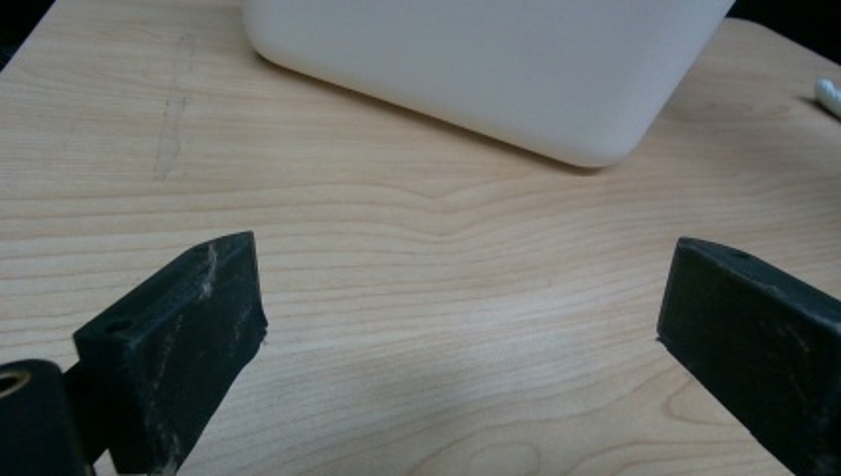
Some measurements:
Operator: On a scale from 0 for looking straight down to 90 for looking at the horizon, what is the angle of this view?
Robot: around 45 deg
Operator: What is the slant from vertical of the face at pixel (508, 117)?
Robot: around 3 deg
